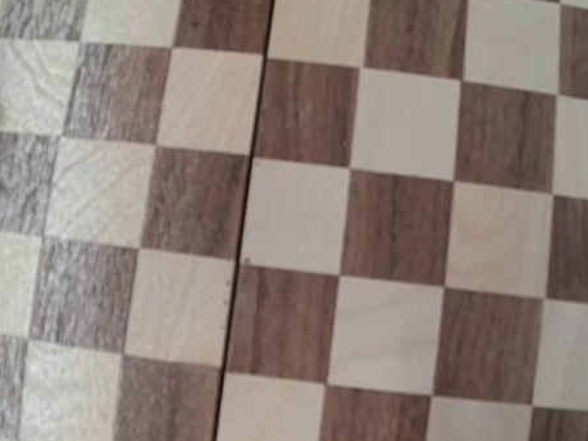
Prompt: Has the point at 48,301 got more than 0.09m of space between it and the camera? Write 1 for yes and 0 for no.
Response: 1

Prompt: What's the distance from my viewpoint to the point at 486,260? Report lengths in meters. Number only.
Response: 0.185

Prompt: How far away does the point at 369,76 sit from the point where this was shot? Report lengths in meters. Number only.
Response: 0.193

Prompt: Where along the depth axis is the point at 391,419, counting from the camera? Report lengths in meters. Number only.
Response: 0.179

